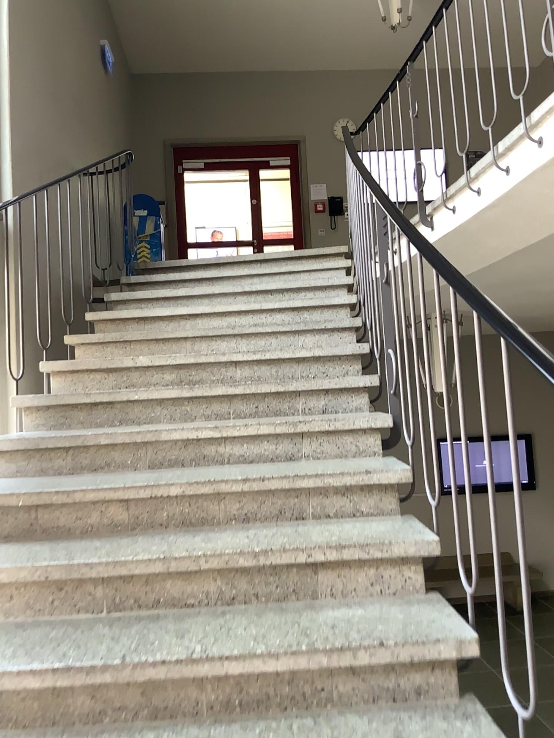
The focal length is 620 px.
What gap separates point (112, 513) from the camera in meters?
2.06

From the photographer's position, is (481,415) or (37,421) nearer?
(481,415)

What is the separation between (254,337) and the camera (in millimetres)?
3248

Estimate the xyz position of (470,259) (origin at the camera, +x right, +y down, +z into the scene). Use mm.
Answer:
(1172, -612, 3707)

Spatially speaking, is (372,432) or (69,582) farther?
(372,432)

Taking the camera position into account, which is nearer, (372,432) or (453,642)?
(453,642)

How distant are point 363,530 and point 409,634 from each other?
1.29 ft

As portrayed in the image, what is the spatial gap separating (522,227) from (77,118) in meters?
3.57

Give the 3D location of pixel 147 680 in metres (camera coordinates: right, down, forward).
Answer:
(-0.30, 0.74, 1.42)

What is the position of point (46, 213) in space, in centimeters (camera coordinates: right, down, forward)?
(-134, -86, 360)

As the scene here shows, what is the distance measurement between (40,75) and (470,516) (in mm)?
4027

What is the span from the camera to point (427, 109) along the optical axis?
3.51m

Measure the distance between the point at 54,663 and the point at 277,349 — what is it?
1.91 m

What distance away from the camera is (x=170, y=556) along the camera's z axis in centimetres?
180

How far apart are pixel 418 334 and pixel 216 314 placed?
6.01ft

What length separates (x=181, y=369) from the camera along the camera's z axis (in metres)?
2.97

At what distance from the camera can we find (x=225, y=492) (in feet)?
6.78

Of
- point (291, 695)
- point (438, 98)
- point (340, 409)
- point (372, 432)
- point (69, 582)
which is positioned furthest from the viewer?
point (438, 98)

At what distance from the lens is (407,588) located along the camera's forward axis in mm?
1746

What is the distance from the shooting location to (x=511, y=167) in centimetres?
274

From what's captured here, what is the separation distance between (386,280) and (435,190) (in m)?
1.25

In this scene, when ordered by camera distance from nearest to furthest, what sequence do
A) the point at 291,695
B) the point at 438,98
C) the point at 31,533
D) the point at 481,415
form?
the point at 481,415 → the point at 291,695 → the point at 31,533 → the point at 438,98

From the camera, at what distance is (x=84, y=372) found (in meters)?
3.05
